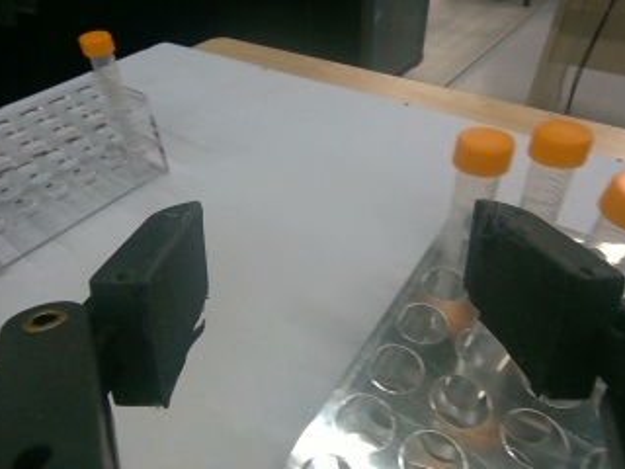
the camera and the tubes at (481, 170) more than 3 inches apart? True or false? True
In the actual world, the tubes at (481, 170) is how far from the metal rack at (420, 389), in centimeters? About 8.2 centimeters
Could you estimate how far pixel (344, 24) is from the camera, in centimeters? About 149.4 centimeters
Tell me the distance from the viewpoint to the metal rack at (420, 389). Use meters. About 0.147 meters
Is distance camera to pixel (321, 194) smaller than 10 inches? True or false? False
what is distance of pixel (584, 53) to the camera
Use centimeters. About 130.6 centimeters
